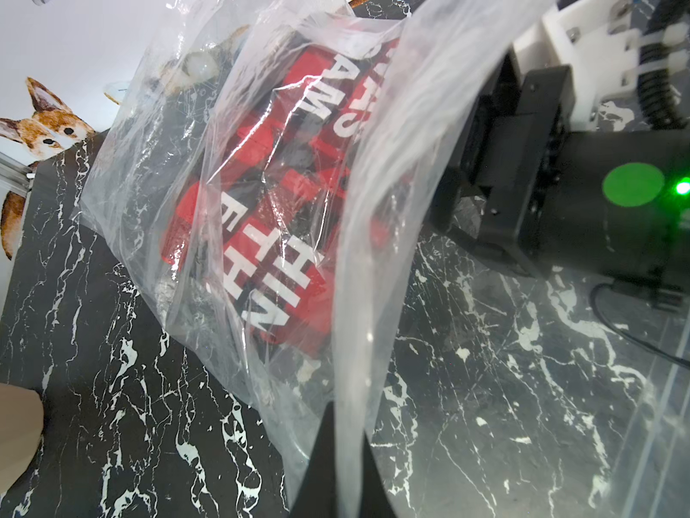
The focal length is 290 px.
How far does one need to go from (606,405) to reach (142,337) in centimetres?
46.9

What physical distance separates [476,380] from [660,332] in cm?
14.6

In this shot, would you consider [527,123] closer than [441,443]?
Yes

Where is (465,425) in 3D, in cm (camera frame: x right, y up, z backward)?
(10.1, -13.0, -24.6)

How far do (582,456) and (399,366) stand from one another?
0.145 meters

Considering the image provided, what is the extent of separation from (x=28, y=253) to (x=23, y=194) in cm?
21.4

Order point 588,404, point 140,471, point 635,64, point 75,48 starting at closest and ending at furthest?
point 635,64 < point 588,404 < point 140,471 < point 75,48

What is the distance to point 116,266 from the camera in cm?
40.7

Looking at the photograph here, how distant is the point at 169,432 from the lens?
1.005 ft

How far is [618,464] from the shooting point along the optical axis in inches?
8.51

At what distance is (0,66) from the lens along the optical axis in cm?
43.0

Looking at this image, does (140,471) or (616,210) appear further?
(140,471)

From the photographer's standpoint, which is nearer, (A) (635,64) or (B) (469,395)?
(A) (635,64)

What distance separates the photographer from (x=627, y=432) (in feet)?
0.723

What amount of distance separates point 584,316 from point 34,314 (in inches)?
26.64

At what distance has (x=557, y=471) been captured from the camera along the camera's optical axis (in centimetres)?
22.3

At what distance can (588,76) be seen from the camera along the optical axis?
128mm

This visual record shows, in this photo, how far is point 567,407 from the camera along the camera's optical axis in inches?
9.19

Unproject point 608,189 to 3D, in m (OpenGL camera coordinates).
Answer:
(0.096, 0.024, -0.105)

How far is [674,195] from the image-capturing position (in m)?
0.095

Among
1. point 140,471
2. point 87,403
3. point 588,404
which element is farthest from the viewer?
point 87,403

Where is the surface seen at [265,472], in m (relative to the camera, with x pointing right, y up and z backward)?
(-0.074, -0.185, -0.271)

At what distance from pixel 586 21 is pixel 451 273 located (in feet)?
0.636
